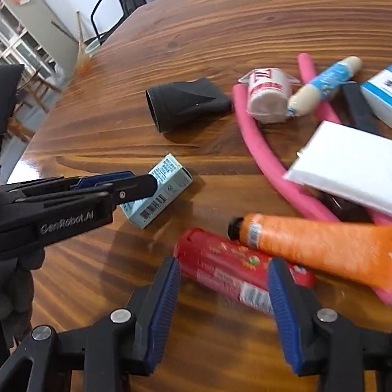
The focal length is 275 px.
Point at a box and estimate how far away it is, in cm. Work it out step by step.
Pixel: (162, 197)
Edge pixels: (128, 219), (181, 166)
Size in pixels = √((181 - 128)² + (219 - 166)²) = 75 px
Physical size ≈ 6.4 cm
Depth = focal length × physical size / size in pixels = 275 × 6.4 / 75 = 23.5 cm
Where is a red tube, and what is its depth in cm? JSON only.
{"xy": [237, 273], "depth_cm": 15.8}
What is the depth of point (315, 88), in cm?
19.9
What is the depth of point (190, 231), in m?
0.186
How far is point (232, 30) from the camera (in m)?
0.362
